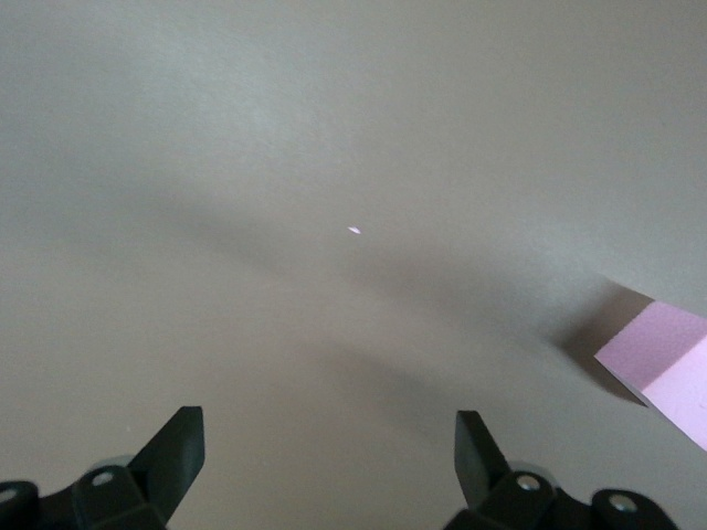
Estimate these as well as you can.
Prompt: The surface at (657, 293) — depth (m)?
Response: Looks like 0.309 meters.

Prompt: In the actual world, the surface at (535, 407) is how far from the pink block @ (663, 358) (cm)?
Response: It comes to 9.6 centimeters.

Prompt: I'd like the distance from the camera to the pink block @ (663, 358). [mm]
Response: About 266 millimeters.

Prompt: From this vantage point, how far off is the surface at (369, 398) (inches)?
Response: Its depth is about 12.9 inches.

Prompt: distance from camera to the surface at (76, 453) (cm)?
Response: Roughly 34.3 centimeters.

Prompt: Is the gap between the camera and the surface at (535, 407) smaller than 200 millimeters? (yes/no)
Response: No.

